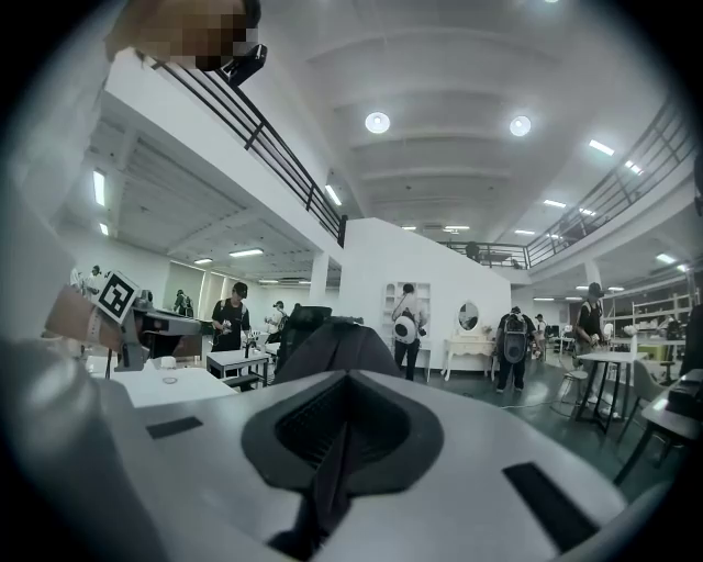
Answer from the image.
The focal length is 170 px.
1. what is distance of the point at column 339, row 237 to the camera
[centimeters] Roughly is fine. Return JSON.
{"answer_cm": 396}
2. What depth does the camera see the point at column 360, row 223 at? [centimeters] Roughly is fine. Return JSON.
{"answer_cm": 392}
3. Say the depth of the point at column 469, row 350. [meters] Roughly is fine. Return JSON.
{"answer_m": 2.52}
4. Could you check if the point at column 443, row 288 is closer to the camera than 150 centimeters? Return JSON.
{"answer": false}
